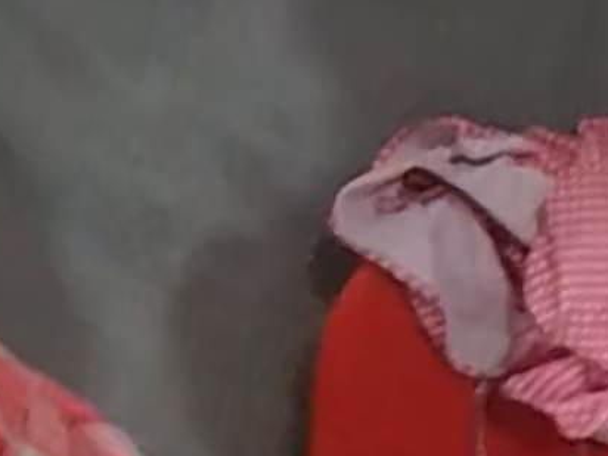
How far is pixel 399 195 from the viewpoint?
753mm

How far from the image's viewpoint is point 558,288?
69.0cm

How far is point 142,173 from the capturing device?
33.54 inches

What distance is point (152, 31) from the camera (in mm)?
773

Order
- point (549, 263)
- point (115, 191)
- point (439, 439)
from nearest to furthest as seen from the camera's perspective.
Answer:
point (549, 263), point (439, 439), point (115, 191)

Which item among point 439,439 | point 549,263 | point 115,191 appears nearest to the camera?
point 549,263

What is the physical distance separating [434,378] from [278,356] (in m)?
0.183

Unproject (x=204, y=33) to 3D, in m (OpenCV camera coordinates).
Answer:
(-0.067, -0.131, 0.753)

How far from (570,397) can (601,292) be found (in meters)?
0.071

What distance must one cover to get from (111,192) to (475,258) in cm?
30.2

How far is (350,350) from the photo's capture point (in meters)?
0.770

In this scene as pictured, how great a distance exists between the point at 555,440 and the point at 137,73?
0.399 metres

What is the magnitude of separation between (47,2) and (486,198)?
340 millimetres

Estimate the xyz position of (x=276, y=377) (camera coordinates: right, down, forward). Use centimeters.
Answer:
(-2.3, 12.4, 91.1)

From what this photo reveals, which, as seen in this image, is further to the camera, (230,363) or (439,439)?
(230,363)

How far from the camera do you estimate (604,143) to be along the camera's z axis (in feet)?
2.398

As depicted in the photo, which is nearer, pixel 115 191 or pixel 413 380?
pixel 413 380

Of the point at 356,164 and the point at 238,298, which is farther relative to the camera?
the point at 238,298

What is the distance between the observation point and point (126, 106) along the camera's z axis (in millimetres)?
822

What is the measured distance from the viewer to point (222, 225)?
2.819ft

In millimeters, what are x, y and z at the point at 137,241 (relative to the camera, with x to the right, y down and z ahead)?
(-132, 11, 885)

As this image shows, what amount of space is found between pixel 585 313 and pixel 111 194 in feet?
1.269

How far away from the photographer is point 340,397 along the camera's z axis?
79.4 centimetres
